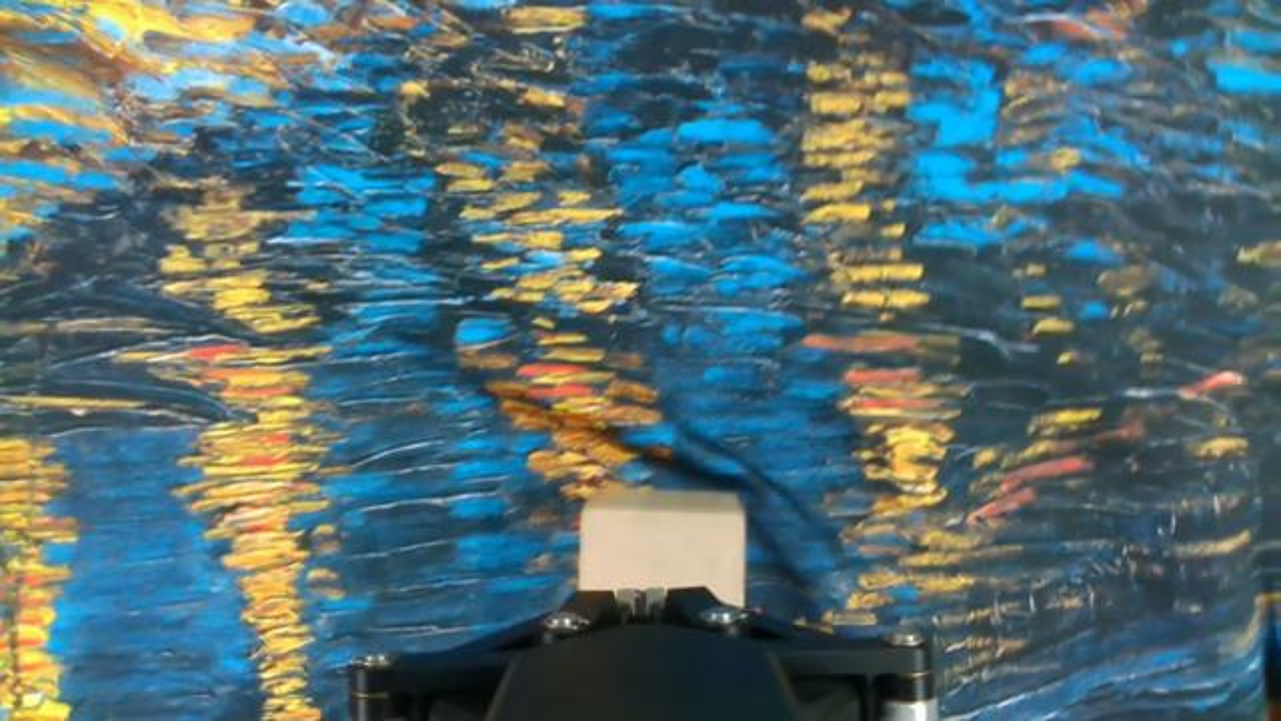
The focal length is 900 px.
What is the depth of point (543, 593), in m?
0.389
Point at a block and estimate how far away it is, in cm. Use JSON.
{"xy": [665, 537], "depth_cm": 32.8}
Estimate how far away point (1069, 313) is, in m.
0.385
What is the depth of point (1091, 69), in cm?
38.6
